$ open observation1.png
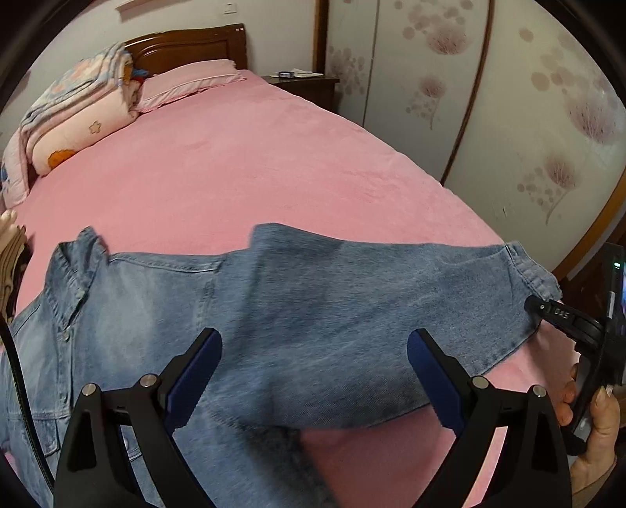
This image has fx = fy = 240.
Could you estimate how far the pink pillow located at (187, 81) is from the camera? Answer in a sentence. From the lens, the pink pillow located at (187, 81) is about 90.2 cm away.
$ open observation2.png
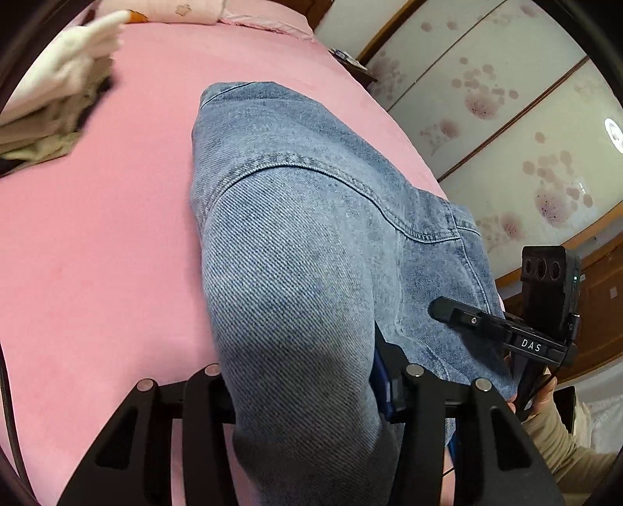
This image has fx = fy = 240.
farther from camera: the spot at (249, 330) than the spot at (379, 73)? No.
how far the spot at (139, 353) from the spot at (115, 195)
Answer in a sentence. The vector from the spot at (139, 353) to the spot at (115, 195) has a length of 20.0 cm.
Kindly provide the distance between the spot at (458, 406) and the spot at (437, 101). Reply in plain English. Straight-line distance, the spot at (458, 406) to the spot at (437, 101): 178.5 cm.
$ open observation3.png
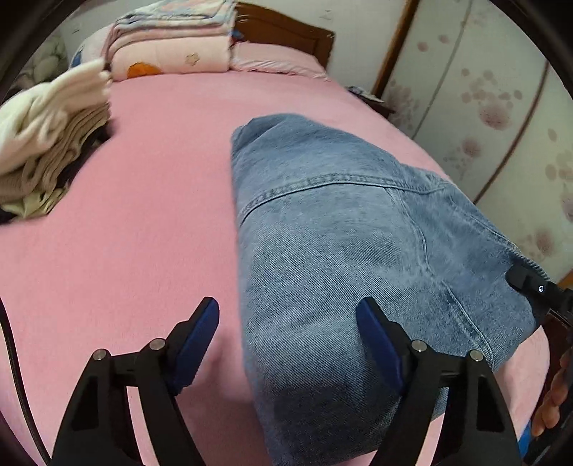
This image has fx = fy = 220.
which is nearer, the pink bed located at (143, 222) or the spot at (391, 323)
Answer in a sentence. Checking the pink bed located at (143, 222) against the spot at (391, 323), the one with less depth is the spot at (391, 323).
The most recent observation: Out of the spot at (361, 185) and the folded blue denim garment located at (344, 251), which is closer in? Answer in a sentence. Of the spot at (361, 185) and the folded blue denim garment located at (344, 251), the lower depth value goes to the folded blue denim garment located at (344, 251).
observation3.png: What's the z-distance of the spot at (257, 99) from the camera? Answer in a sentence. The z-distance from the camera to the spot at (257, 99) is 57.1 cm.
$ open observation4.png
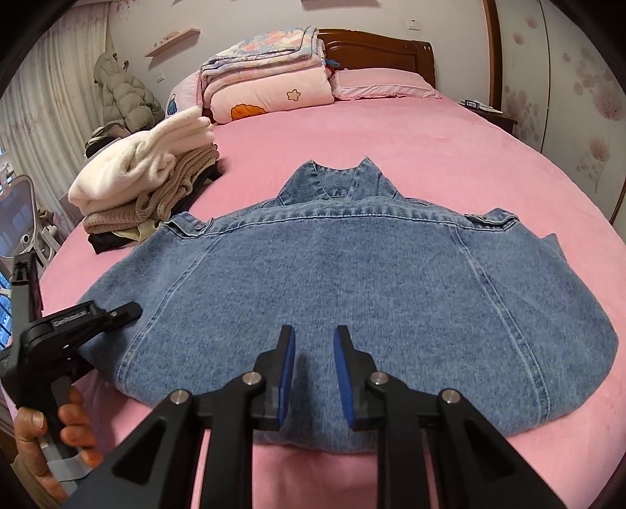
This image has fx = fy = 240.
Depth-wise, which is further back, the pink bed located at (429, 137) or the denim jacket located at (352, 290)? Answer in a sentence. Looking at the pink bed located at (429, 137) and the denim jacket located at (352, 290), the one further back is the pink bed.
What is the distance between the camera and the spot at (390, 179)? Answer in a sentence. The camera sees the spot at (390, 179) at a depth of 36.3 cm.
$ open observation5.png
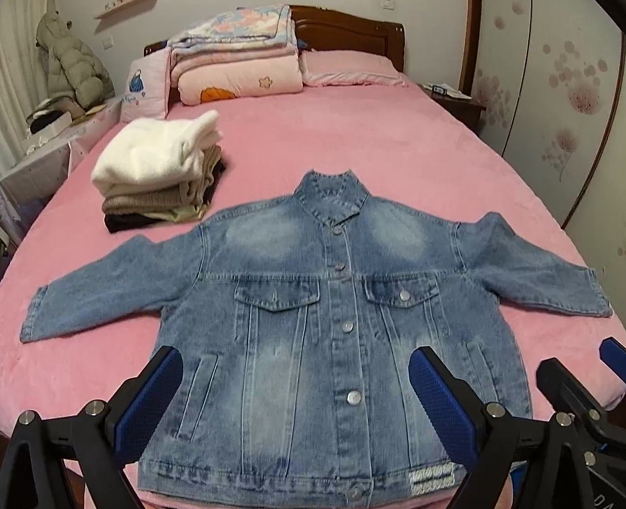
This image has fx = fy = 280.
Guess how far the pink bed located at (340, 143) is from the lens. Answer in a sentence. Relative to the camera, the pink bed located at (340, 143) sits at a depth of 84.2 cm.
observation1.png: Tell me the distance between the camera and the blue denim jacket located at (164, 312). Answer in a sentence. The z-distance from the camera to the blue denim jacket located at (164, 312) is 23.1 cm.
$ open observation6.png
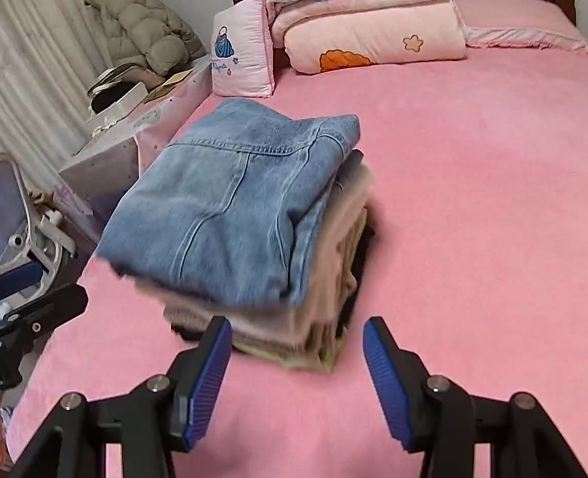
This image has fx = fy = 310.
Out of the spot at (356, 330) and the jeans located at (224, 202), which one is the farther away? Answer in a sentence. As for the spot at (356, 330) and the jeans located at (224, 202), the farther away is the spot at (356, 330).
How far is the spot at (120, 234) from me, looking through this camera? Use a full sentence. The distance from the camera to the spot at (120, 234) comes out to 28.7 cm.
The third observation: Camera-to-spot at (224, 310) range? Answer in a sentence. The distance from the camera to the spot at (224, 310) is 16.9 cm.
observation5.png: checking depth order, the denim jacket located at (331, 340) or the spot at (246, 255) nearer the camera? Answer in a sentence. When the denim jacket located at (331, 340) and the spot at (246, 255) are compared by distance to the camera, the closer is the denim jacket located at (331, 340).
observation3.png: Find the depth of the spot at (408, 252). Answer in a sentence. Seen from the camera, the spot at (408, 252) lies at a depth of 14.1 cm.
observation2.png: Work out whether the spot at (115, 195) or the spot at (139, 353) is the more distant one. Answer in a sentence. Between the spot at (139, 353) and the spot at (115, 195), the one that lies farther from the camera is the spot at (115, 195).
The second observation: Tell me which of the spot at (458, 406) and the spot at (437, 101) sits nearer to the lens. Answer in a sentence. Of the spot at (458, 406) and the spot at (437, 101), the camera is closer to the spot at (458, 406).
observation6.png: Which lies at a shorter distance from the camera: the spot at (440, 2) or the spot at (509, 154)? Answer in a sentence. Between the spot at (440, 2) and the spot at (509, 154), the one more in the foreground is the spot at (509, 154).
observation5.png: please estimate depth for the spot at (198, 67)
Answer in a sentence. From the lens, the spot at (198, 67) is about 110.2 cm away.
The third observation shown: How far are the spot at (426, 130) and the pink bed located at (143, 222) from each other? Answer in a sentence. The spot at (426, 130) and the pink bed located at (143, 222) sit about 176.9 cm from each other.
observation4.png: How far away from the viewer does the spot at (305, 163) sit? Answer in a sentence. Relative to the camera, the spot at (305, 163) sits at a depth of 34.1 cm.
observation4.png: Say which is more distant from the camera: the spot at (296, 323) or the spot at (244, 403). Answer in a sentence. Of the spot at (296, 323) and the spot at (244, 403), the more distant from the viewpoint is the spot at (296, 323).
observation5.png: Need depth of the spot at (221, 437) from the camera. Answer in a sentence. From the lens, the spot at (221, 437) is about 27.0 cm away.
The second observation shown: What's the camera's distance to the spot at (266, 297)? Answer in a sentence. The spot at (266, 297) appears at a camera distance of 7.0 cm.
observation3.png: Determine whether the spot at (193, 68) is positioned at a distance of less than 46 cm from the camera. No.
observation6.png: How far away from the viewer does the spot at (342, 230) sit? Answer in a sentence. The camera is separated from the spot at (342, 230) by 36.0 cm.
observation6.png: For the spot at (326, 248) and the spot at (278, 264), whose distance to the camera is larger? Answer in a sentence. Of the spot at (326, 248) and the spot at (278, 264), the one with the larger depth is the spot at (326, 248).
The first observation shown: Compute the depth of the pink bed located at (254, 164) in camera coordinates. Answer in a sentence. The distance from the camera to the pink bed located at (254, 164) comes out to 42.9 cm.
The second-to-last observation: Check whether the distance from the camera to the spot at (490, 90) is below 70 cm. No.
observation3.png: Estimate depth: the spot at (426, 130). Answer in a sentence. In camera coordinates, the spot at (426, 130) has a depth of 122.6 cm.
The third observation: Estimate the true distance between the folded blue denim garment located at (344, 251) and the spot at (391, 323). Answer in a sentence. The folded blue denim garment located at (344, 251) and the spot at (391, 323) are 5.4 cm apart.
